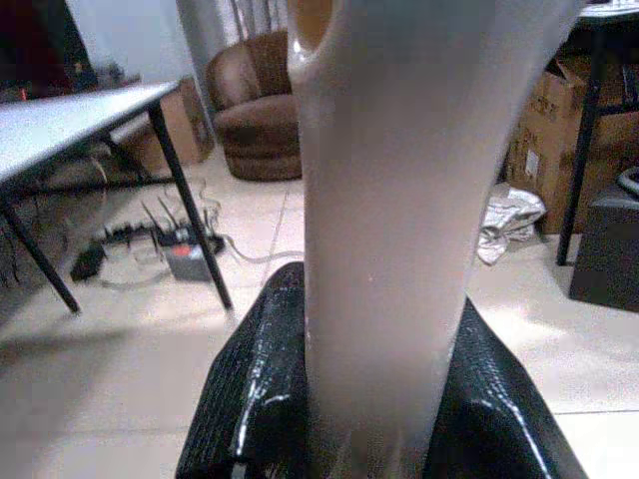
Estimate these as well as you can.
Check whether the distance from the camera to point <623, 428> is below 2 metres.
Yes
What depth would a depth sensor at the camera report for point <614, 287>? Report lengths in metres. Digits only.
0.981
What's the distance from my viewpoint to point <569, 221>? Report lengths in metres. Digits only.
1.080
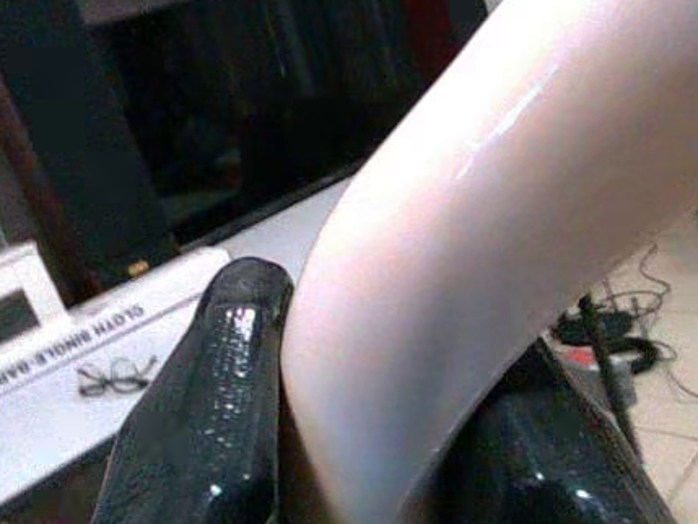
Check whether the distance from the camera to point <474, 339> is below 0.03 metres.
No
What depth would a depth sensor at the camera report for point <448, 402>? Report lengths in metres. Digits only.
0.064
What's the distance from my viewpoint to point <440, 93>? Report lengths in metres. Digits only.
0.065
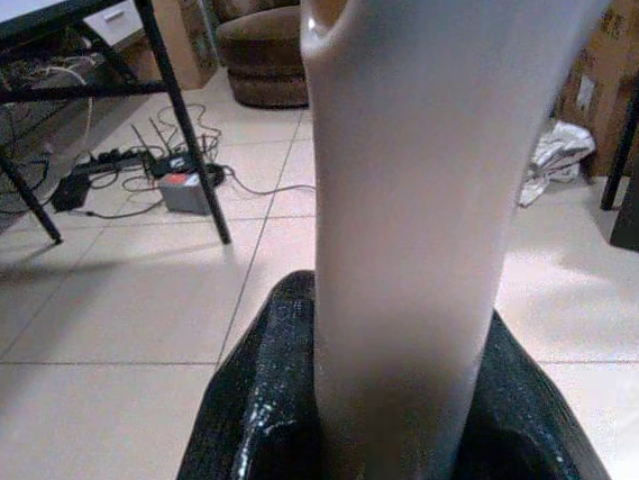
Check whether the distance from the camera to point <585, 129> is below 0.6 metres.
No
What depth would a depth sensor at the camera report for point <609, 220>? Report lengths in metres. Digits only.
1.095
What's the distance from my viewpoint to point <519, 362>? Report lengths in metres. Digits only.
0.060
